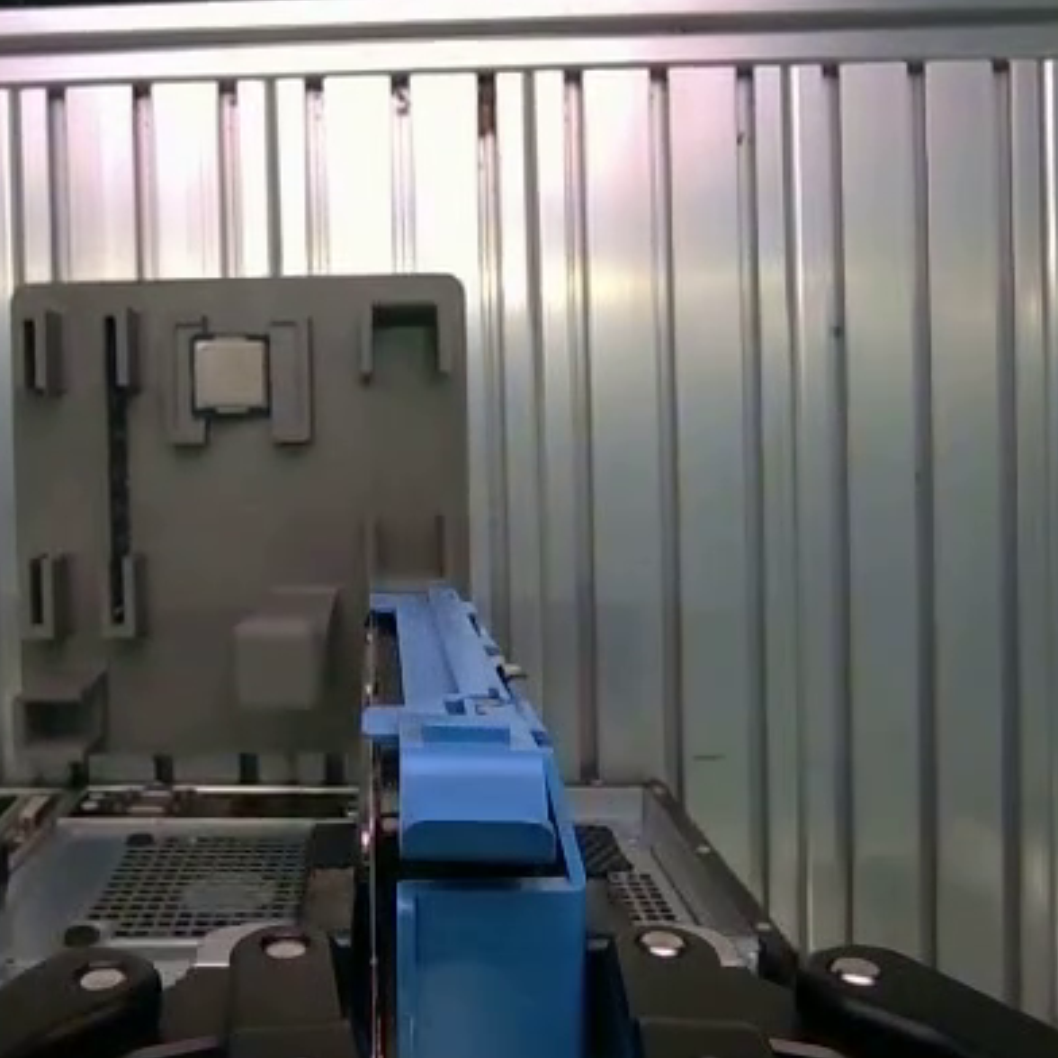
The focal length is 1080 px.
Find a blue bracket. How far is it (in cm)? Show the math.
Pixel: (489, 883)
Endpoints: (400, 852), (572, 835)
Apparent size = √((572 − 400)² + (852 − 835)²) = 173 px
Physical size ≈ 2.1 cm
Depth = focal length × physical size / apparent size = 1080 × 2.1 / 173 = 13.1 cm
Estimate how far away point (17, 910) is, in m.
0.361
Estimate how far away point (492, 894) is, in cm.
12.3
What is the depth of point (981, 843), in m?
0.504
